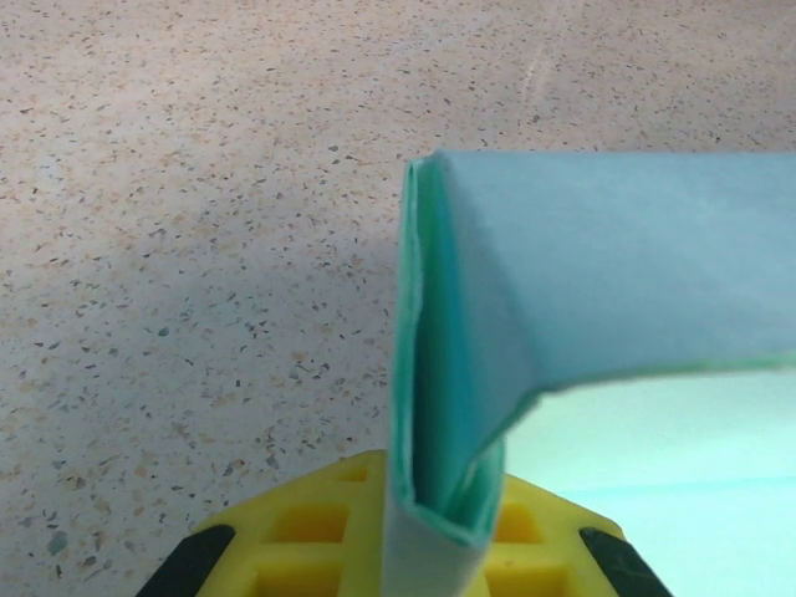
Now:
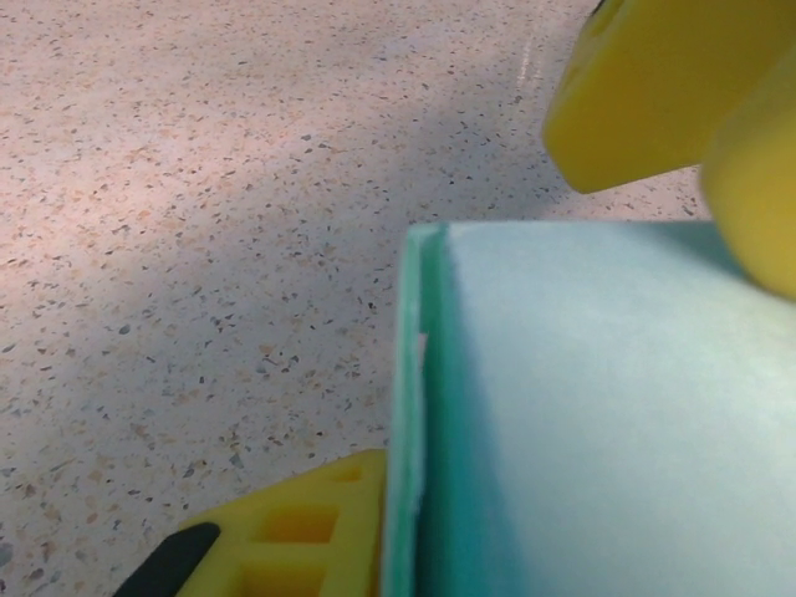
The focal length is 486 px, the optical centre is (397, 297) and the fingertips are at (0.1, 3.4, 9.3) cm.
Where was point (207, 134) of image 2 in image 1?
[237, 141]
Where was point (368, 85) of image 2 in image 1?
[393, 98]
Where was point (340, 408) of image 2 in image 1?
[368, 415]
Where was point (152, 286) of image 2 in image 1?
[188, 290]
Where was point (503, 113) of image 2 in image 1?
[521, 132]
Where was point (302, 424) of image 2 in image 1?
[333, 429]
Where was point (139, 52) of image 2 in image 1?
[170, 54]
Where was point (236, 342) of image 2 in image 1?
[270, 348]
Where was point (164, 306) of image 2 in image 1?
[201, 310]
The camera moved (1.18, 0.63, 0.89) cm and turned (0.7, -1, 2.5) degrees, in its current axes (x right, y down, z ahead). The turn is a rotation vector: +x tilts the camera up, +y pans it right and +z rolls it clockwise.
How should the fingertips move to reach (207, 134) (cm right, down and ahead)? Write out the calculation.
Same point in image 1: (237, 141)
Lens distortion: small
With the camera's turn undone = (237, 141) rotated by (-0.7, 1, -2.5) degrees = (240, 155)
Disparity in x = 240 − 207 = 33 px
Pixels from centre = 240 − 397 = -157 px
Depth = (focal length × move right − pixels from centre × move ahead) / disparity = (486 × 1.18 − (-157) × 0.89) / 33 = (573.48 − (-139.73)) / 33 = 713.21 / 33 = 21.6 cm
Right of the camera ≈ -8.6 cm
Down from the camera ≈ -7.3 cm
From the fingertips = (right, down, depth) − fingertips = (-8.6, -7.3, 21.6) − (0.1, 3.4, 9.3) = (-8.7, -10.7, 12.3) cm
Would the fingertips close on that exact spot? no
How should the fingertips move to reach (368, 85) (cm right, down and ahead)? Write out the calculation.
Same point in image 1: (393, 98)
Lens distortion: small
With the camera's turn undone = (393, 98) rotated by (-0.7, 1, -2.5) degrees = (393, 105)
Disparity in x = 393 − 368 = 25 px
Pixels from centre = 393 − 397 = -4 px
Depth = (focal length × move right − pixels from centre × move ahead) / disparity = (486 × 1.18 − (-4) × 0.89) / 25 = (573.48 − (-3.56)) / 25 = 577.04 / 25 = 23.1 cm
Right of the camera = (x − centre x) × depth / focal length = (368 − 397) × 23.1 / 486 = -1.4 cm
Down from the camera = (y − centre y) × depth / focal length = (85 − 297) × 23.1 / 486 = -10.1 cm
From the fingertips = (right, down, depth) − fingertips = (-1.4, -10.1, 23.1) − (0.1, 3.4, 9.3) = (-1.5, -13.5, 13.8) cm
Would the fingertips close on that exact spot? no
